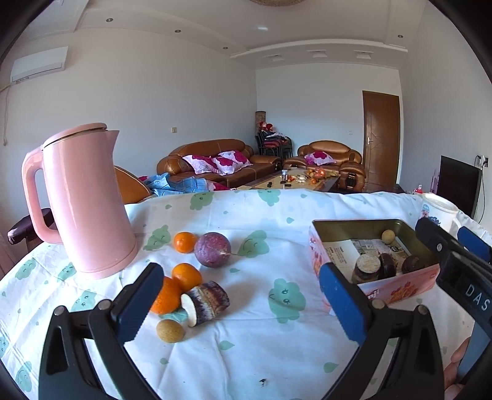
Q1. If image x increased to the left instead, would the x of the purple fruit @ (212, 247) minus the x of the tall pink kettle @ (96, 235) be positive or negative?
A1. Negative.

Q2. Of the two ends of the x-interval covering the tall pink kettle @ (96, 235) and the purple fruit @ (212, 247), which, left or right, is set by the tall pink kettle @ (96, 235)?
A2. Left.

